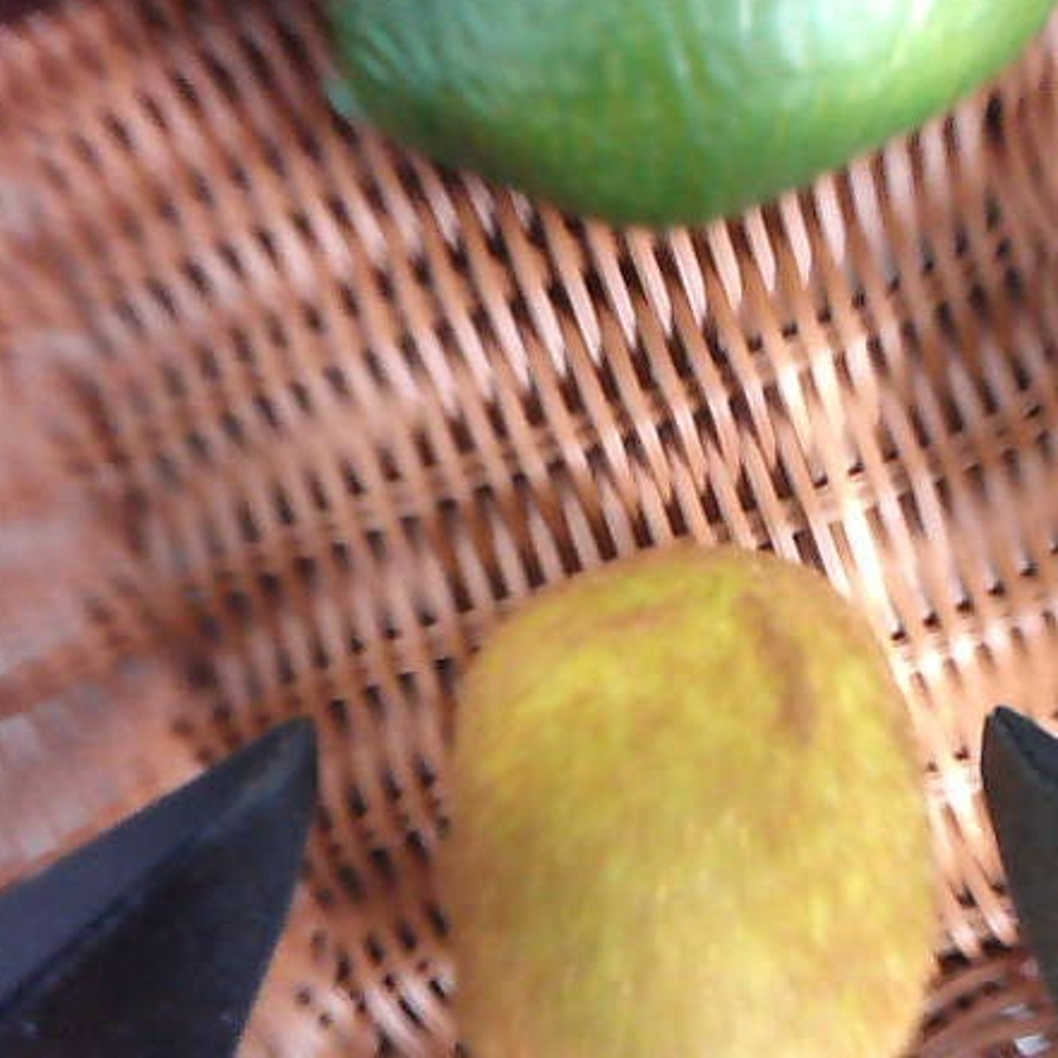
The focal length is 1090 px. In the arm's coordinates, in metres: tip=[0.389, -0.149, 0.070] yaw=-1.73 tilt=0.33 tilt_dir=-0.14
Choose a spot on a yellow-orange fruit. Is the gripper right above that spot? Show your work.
Yellow-orange fruit: pixel (684, 807)
Going straight down, the gripper lands at: (662, 745)
Error right in the image: about 0.002 m
Error up in the image: about -0.002 m
Image right, in the arm's axes = (cos(yaw), sin(yaw)) = (cos(-1.73), sin(-1.73)) = (-0.159, -0.987)
Image up, in the arm's axes = (-sin(yaw), cos(yaw)) = (0.987, -0.159)
Move = error right * image right + error up * image up = 0.002 * (-0.159, -0.987) + (-0.002) * (0.987, -0.159) = (-0.002, -0.002) m
Target = tip + move = (0.389, -0.149) + (-0.002, -0.002) = (0.387, -0.151) m
Length of the move = sqrt((-0.002)^2 + (-0.002)^2) = 0.003 m
Lined up (within 0.02 m)? 0.003 < 0.02, so yes
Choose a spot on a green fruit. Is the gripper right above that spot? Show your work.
Green fruit: pixel (696, 39)
Going straight down, the gripper lands at: (662, 745)
Error right in the image: about 0.004 m
Error up in the image: about 0.071 m
Image right, in the arm's axes = (cos(yaw), sin(yaw)) = (cos(-1.73), sin(-1.73)) = (-0.159, -0.987)
Image up, in the arm's axes = (-sin(yaw), cos(yaw)) = (0.987, -0.159)
Move = error right * image right + error up * image up = 0.004 * (-0.159, -0.987) + 0.071 * (0.987, -0.159) = (0.069, -0.015) m
Target = tip + move = (0.389, -0.149) + (0.069, -0.015) = (0.458, -0.164) m
Length of the move = sqrt(0.069^2 + (-0.015)^2) = 0.071 m
Lined up (within 0.02 m)? 0.071 >= 0.02, so no
